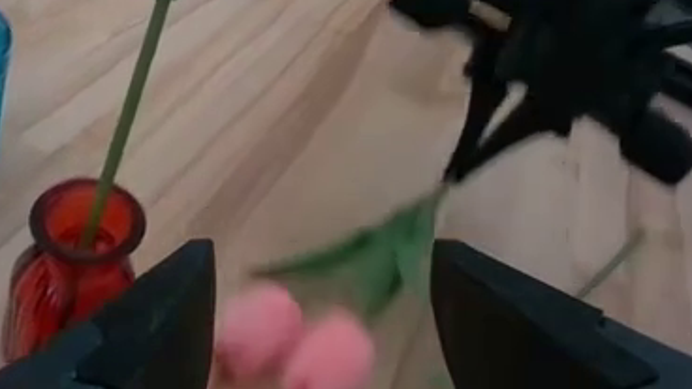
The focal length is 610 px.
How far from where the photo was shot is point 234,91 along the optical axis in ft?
1.46

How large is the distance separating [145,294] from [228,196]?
30.1 cm

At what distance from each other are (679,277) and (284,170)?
31.5cm

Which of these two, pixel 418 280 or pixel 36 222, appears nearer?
pixel 36 222

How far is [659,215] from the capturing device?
21.38 inches

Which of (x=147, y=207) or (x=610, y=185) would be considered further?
(x=610, y=185)

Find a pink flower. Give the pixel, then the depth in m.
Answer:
(298,354), 0.315 m

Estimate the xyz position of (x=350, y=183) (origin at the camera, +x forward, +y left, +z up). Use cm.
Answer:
(42.7, -0.2, 0.8)

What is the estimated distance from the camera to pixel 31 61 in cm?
38.6

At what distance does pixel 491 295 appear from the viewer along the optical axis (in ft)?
0.28

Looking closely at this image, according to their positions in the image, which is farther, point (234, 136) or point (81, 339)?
point (234, 136)

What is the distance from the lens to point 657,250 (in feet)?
1.67

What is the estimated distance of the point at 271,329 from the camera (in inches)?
12.10

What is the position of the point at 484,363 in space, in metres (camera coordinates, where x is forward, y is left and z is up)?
(0.089, -0.019, -0.024)

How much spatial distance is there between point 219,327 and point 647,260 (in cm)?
34.7

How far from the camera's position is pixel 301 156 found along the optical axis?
0.43 meters

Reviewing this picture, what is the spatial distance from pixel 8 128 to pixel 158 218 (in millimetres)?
109

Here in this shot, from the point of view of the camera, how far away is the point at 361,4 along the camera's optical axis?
23.92 inches
